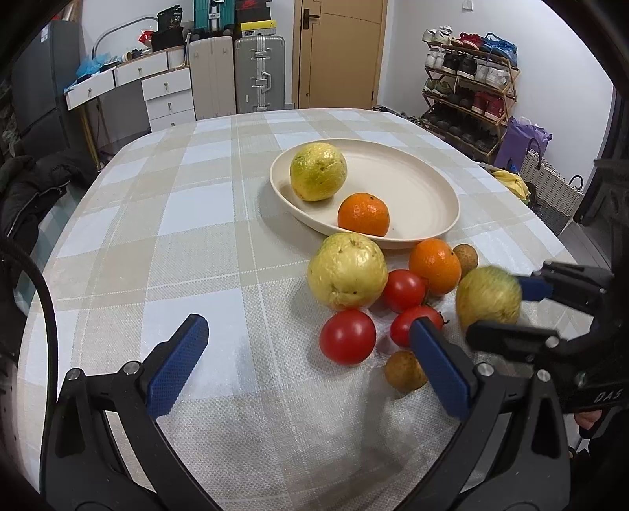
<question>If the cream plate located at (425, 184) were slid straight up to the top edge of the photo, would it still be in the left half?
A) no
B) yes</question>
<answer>A</answer>
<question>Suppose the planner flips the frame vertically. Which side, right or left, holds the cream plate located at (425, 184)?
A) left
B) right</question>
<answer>B</answer>
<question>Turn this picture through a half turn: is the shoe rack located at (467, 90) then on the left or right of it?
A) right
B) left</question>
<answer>B</answer>
